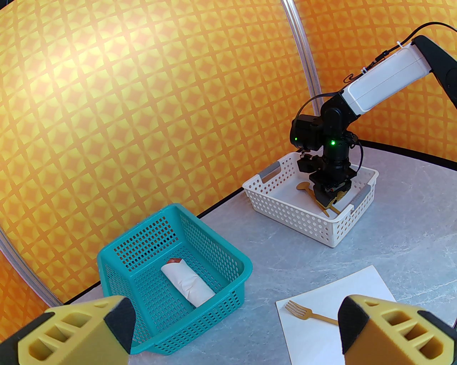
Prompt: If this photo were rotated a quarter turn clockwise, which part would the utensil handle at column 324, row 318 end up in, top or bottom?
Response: Bottom.

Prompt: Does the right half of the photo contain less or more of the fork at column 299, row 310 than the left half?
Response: More.

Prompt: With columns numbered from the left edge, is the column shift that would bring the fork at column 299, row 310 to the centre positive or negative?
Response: Negative.

